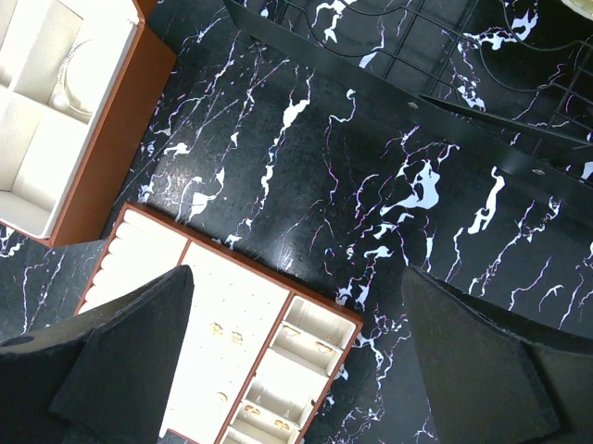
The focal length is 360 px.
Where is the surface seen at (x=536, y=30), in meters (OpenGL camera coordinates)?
(0.188, 0.156, -0.286)

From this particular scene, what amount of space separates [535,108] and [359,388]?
0.894 ft

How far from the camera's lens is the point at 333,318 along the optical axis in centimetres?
29.1

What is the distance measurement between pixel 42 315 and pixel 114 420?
30.2 cm

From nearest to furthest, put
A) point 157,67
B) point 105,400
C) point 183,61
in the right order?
point 105,400 → point 157,67 → point 183,61

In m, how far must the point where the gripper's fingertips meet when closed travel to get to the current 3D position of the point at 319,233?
0.157

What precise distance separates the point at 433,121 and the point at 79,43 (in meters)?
0.293

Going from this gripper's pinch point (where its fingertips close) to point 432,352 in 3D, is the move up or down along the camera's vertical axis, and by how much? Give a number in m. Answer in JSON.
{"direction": "down", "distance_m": 0.021}

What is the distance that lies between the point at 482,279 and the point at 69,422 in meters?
0.302

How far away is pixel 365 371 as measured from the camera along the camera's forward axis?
0.309 m

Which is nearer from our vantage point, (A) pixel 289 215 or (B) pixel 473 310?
(B) pixel 473 310

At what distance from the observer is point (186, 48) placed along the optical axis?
30.2cm

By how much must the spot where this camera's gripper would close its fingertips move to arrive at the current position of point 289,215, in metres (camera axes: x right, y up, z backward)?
(-0.007, 0.029, -0.156)

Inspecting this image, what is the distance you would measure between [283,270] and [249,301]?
39mm

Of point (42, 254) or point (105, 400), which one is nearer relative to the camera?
point (105, 400)

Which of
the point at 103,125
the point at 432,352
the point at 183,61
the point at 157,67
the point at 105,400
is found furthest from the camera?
the point at 183,61

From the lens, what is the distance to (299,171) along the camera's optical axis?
30.3 cm

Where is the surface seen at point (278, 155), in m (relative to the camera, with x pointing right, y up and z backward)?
(-0.018, 0.058, -0.303)

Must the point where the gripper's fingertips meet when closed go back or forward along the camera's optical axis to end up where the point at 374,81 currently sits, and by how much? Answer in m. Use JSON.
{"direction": "forward", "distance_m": 0.090}

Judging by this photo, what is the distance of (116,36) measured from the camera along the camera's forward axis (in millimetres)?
298

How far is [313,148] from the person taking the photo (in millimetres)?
301

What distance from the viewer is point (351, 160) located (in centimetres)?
30.0

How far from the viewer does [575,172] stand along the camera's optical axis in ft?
0.955

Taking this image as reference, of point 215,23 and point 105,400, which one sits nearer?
point 105,400

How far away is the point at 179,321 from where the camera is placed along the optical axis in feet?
0.434

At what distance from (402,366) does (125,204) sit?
26.5cm

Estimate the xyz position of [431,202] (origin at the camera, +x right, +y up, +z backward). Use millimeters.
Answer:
(108, 20, -298)
